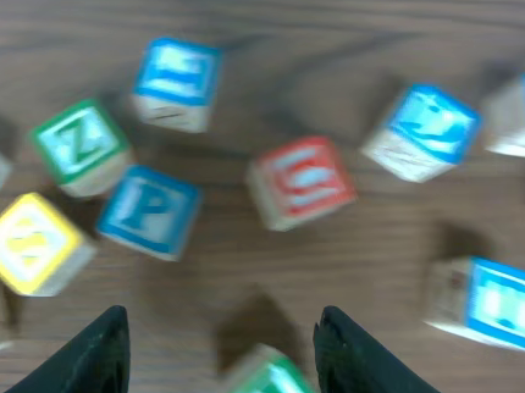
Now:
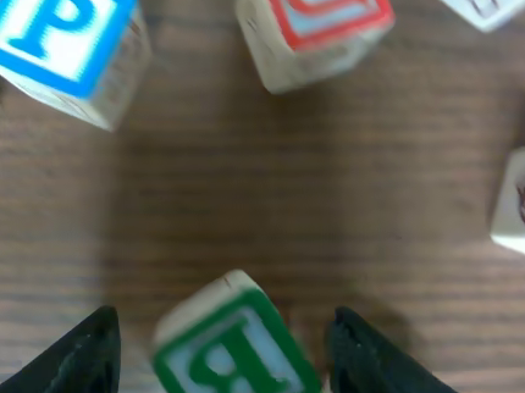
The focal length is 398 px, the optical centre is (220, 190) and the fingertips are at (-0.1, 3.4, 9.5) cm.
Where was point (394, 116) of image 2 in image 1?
[358, 242]
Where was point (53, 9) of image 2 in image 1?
[146, 200]
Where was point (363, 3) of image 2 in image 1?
[335, 186]
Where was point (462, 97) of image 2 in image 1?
[403, 227]
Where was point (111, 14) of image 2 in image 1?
[182, 202]
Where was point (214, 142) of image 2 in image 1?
[240, 266]
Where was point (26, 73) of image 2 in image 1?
[130, 239]
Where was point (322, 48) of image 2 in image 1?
[308, 213]
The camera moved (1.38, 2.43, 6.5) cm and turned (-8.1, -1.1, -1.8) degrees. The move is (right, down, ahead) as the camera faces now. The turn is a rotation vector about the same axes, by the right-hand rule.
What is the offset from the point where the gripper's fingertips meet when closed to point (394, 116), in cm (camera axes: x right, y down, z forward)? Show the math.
In image 1: (358, 242)
Lens distortion: small
Without the rotation = (358, 242) rotated by (8.1, 1.1, 1.8) degrees = (364, 190)
Disparity in y = 190 − 116 = 74 px
Pixels from centre = 190 − 190 = 0 px
Depth = (focal length × move down − pixels from centre × move ahead) ÷ disparity = (398 × 2.43 − 0 × 6.5) ÷ 74 = (967.14 − 0) ÷ 74 = 967.14 ÷ 74 = 13.1 cm
Right of the camera = (x − centre x) × depth ÷ focal length = (394 − 220) × 13.1 ÷ 398 = 5.7 cm
Down from the camera = (y − centre y) × depth ÷ focal length = (116 − 190) × 13.1 ÷ 398 = -2.4 cm
Offset = (right, down, depth) − fingertips = (5.7, -2.4, 13.1) − (-0.1, 3.4, 9.5) = (5.8, -5.8, 3.6) cm
Would closing now pinch that exact spot? no
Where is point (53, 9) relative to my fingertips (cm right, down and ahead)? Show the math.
In image 1: (146, 200)
Lens distortion: small
Without the rotation = (146, 200) rotated by (8.1, 1.1, 1.8) degrees = (154, 141)
Disparity in y = 141 − 9 = 132 px
Pixels from centre = 141 − 190 = -49 px
Depth = (focal length × move down − pixels from centre × move ahead) ÷ disparity = (398 × 2.43 − (-49) × 6.5) ÷ 132 = (967.14 − (-318.5)) ÷ 132 = 1285.64 ÷ 132 = 9.7 cm
Right of the camera = (x − centre x) × depth ÷ focal length = (53 − 220) × 9.7 ÷ 398 = -4.1 cm
Down from the camera = (y − centre y) × depth ÷ focal length = (9 − 190) × 9.7 ÷ 398 = -4.4 cm
Offset = (right, down, depth) − fingertips = (-4.1, -4.4, 9.7) − (-0.1, 3.4, 9.5) = (-4.0, -7.8, 0.2) cm
Would closing now pinch that exact spot? no
